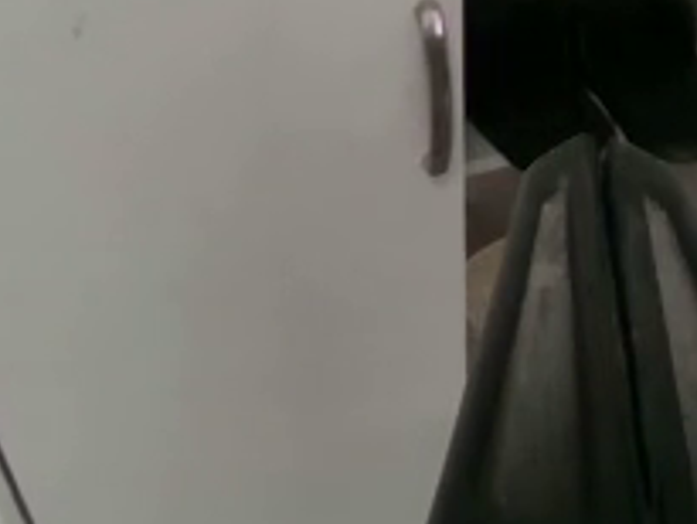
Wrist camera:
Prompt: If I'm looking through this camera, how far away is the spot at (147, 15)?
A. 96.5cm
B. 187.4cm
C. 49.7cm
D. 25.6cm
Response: C. 49.7cm

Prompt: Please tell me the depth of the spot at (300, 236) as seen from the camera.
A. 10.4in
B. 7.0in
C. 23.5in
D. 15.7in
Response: C. 23.5in

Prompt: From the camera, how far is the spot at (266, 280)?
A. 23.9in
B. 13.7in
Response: A. 23.9in

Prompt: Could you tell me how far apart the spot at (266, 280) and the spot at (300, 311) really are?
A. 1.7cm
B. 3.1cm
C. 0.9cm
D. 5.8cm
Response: B. 3.1cm

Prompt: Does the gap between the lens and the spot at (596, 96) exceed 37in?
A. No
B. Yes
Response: A. No

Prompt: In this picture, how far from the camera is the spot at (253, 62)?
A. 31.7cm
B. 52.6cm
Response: B. 52.6cm

